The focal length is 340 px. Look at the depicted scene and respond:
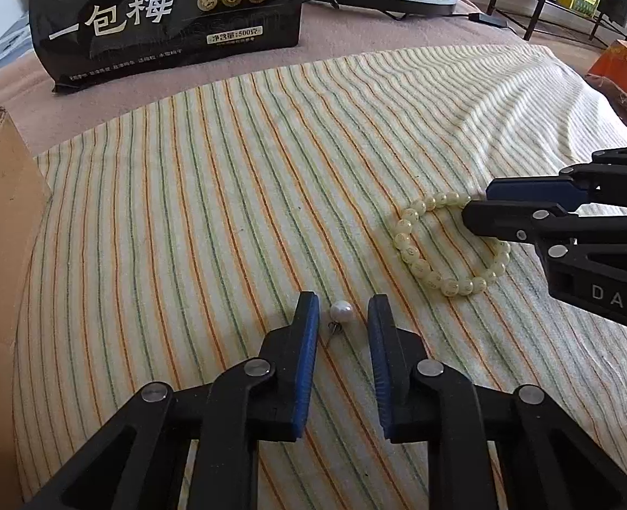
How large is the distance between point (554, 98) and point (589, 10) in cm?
213.7

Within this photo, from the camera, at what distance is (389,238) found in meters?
0.147

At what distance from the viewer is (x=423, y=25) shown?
29.7 centimetres

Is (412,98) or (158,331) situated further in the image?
(412,98)

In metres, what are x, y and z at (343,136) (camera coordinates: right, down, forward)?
(0.016, -0.066, 0.180)

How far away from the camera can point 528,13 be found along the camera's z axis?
1.423 m

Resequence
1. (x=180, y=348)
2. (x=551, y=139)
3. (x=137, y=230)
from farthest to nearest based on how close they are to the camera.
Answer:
(x=551, y=139), (x=137, y=230), (x=180, y=348)

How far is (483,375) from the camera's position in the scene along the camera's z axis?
0.117m

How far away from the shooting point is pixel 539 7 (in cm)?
101.5

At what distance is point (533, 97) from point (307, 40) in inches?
8.37

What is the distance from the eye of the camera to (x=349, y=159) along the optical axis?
171 mm

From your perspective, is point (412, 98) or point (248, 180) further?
point (412, 98)

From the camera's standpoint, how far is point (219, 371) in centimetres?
11.5

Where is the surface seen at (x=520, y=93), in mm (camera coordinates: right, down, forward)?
(178, -137, 225)

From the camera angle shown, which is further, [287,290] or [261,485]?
[287,290]

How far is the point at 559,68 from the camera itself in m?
0.280

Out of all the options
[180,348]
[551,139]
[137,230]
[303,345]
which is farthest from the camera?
[551,139]

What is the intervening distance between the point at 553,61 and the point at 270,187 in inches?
15.81

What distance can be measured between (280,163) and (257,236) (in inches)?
1.81

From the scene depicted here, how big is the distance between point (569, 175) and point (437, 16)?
1.058ft

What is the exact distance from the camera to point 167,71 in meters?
0.222

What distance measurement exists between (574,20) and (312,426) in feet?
9.766

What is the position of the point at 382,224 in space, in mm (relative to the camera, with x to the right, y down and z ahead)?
(31, -14, 151)
